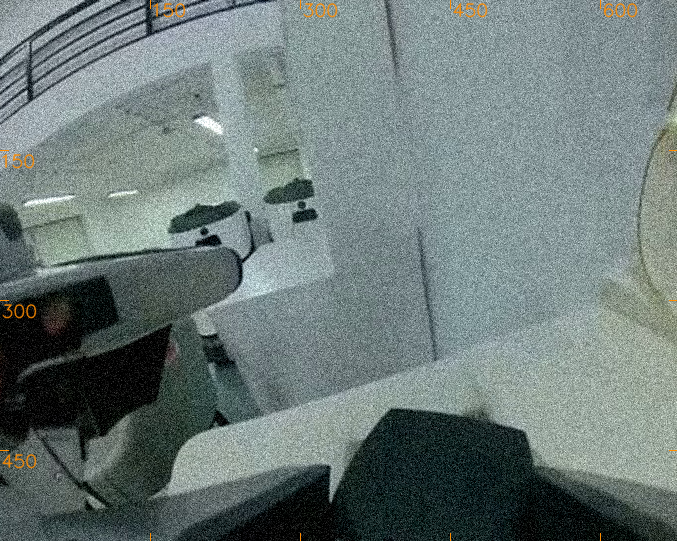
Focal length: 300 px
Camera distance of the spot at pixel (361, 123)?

Approximately 709 mm

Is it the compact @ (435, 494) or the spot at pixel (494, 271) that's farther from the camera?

The spot at pixel (494, 271)

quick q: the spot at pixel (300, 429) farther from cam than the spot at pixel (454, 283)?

No

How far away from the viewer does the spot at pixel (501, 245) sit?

Approximately 387 mm

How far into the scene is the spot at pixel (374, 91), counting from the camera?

Approximately 694 mm

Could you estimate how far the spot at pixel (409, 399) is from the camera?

Approximately 258 mm

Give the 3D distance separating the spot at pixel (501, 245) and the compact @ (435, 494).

Approximately 387 mm

